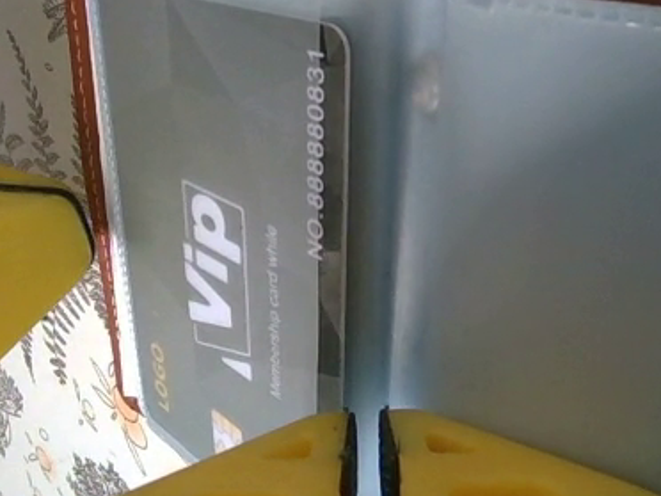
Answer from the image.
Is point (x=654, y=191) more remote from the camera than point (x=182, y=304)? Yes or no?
no
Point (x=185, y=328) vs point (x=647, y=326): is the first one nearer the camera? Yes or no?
no
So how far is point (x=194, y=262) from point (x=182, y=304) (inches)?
0.4
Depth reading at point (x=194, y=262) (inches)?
4.5
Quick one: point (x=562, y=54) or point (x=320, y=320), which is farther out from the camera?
point (x=320, y=320)
